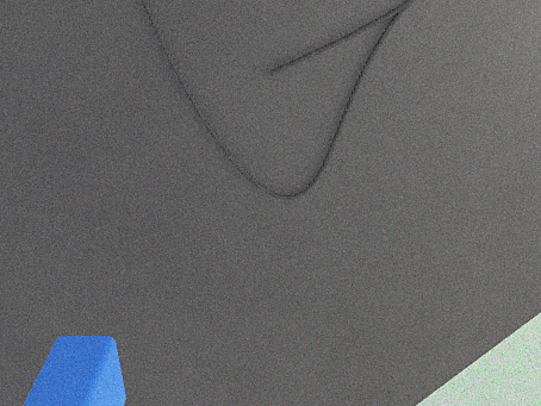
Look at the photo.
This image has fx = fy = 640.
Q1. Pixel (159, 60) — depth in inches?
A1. 14.4

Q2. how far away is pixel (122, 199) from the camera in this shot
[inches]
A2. 16.2

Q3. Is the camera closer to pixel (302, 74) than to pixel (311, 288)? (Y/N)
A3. Y.

